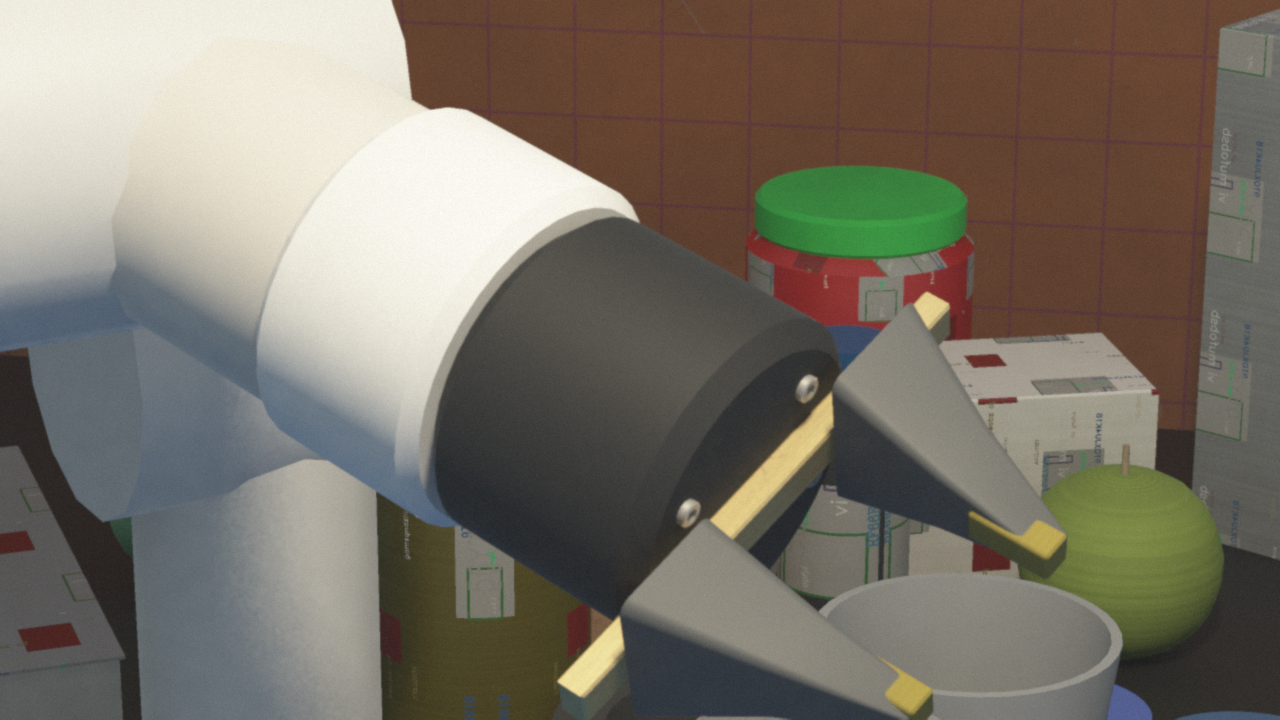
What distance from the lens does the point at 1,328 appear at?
0.615m

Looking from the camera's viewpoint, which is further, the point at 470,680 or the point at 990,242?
the point at 990,242

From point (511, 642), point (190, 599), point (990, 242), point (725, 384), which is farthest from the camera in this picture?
point (990, 242)

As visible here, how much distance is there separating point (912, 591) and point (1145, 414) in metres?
0.237

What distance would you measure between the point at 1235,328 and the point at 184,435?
19.41 inches

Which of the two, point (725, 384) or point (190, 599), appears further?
point (190, 599)

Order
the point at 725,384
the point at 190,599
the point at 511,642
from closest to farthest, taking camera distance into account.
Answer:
1. the point at 725,384
2. the point at 190,599
3. the point at 511,642

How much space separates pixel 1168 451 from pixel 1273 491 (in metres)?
0.117

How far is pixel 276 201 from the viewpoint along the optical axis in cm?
59.0

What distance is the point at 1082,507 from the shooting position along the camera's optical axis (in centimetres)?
106.0

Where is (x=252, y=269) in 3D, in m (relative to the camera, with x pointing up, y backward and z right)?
(0.017, -0.591, -0.071)

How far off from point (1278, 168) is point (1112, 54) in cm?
24.4

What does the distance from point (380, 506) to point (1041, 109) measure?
0.487 m

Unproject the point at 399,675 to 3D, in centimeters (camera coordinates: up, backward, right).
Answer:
(-9.8, -99.7, -7.5)

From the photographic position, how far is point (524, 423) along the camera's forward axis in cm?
56.0

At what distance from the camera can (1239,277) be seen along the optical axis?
114.7 cm

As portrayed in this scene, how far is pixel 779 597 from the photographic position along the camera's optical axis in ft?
1.794

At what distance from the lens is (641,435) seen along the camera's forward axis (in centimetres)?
54.9

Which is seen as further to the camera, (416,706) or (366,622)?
(416,706)

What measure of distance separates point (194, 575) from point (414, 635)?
0.581 feet

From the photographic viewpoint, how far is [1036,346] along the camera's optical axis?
1.170 m

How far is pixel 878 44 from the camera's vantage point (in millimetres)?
1378

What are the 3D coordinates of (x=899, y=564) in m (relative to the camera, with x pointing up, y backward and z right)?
(-0.068, -1.077, 0.087)
